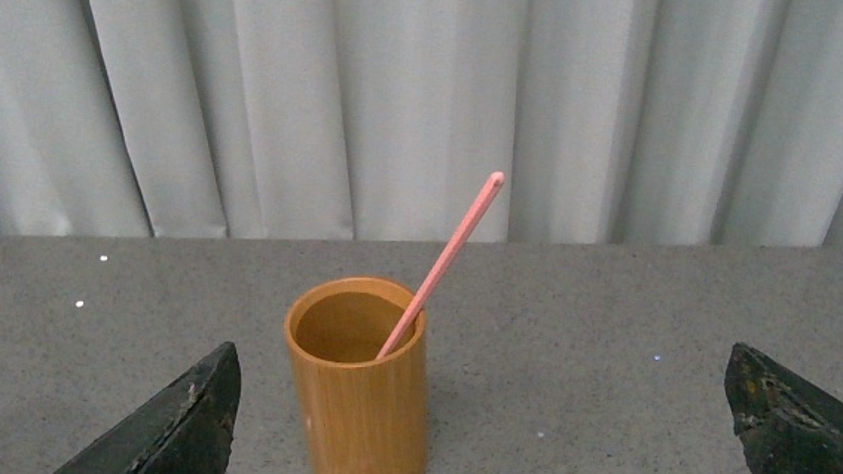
fingertips to the holder located at <359, 394> under 30cm?

Yes

fingertips to the chopstick located at <445, 260> under 40cm?

Yes

